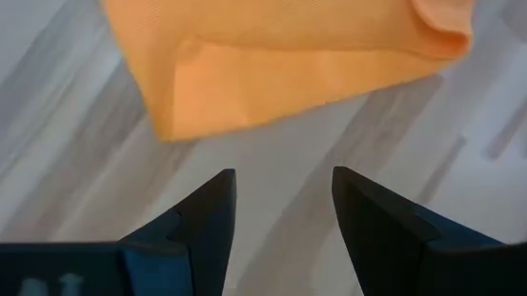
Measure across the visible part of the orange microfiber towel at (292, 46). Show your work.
Physical span ≈ 27.0 cm
Endpoints: (121, 46), (467, 46)
Span in pixels = 467 - 121 = 346 px
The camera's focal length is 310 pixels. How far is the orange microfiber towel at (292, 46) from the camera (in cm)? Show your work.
Depth = focal length × physical span / span in pixels = 310 × 27.0 / 346 = 24.2 cm
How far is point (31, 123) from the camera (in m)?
0.21
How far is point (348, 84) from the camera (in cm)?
23.7
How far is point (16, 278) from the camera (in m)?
0.04
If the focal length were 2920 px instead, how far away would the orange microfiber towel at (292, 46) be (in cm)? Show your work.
Depth = focal length × physical span / span in pixels = 2920 × 27.0 / 346 = 227.9 cm
